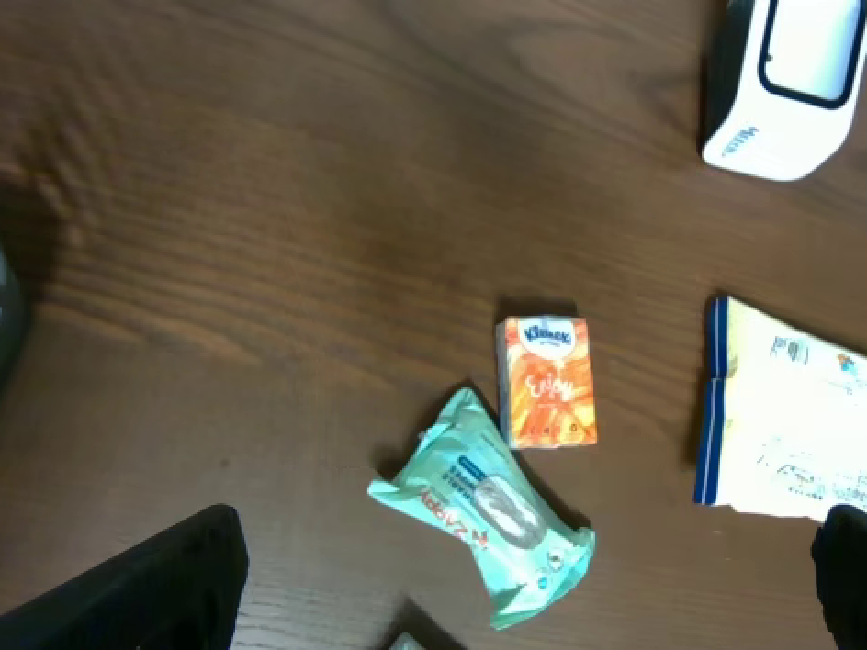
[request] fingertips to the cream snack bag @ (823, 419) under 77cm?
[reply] Yep
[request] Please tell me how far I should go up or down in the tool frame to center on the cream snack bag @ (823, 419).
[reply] Down: 14.2cm
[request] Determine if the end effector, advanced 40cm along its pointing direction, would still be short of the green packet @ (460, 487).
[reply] Nope
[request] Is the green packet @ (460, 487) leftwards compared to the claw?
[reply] Yep
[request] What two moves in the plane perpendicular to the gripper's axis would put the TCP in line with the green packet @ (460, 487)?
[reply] Left: 3.3cm, down: 13.5cm
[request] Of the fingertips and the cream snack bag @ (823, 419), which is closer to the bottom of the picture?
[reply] The fingertips
